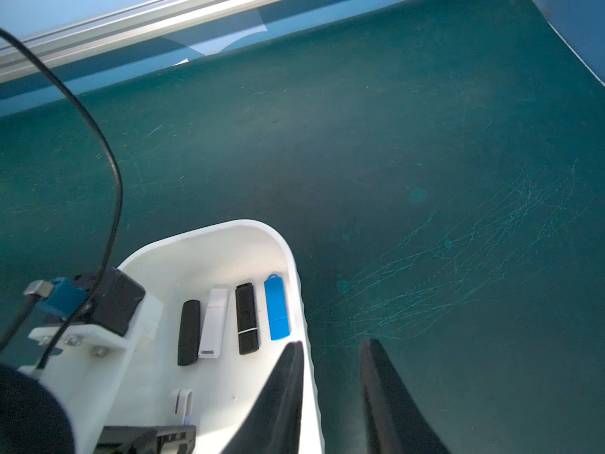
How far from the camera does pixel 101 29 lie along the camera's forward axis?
38.5cm

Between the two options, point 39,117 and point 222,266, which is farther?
point 39,117

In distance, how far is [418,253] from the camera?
0.796 ft

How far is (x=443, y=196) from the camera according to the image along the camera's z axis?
257mm

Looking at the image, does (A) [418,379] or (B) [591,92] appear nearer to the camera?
(A) [418,379]

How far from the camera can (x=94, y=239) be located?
1.121ft

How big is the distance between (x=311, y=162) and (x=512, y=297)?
241mm

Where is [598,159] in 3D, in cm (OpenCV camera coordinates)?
(30.6, -6.5, 23.3)

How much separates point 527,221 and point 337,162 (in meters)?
0.20

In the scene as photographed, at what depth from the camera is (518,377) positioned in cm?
19.0

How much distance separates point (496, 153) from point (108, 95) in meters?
0.60

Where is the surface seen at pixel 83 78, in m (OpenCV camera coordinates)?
(-0.377, -0.241, 0.468)

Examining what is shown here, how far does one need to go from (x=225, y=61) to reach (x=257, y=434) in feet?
1.61

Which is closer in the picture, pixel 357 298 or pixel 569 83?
pixel 357 298

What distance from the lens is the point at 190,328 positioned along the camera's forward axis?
25.9cm

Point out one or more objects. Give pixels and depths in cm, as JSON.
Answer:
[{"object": "pale grey usb flash drive", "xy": [183, 405], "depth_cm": 23.6}, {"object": "white storage box", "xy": [238, 226], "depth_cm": 22.7}]

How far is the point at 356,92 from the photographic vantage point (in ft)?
1.11

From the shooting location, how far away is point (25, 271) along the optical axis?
1.135 ft
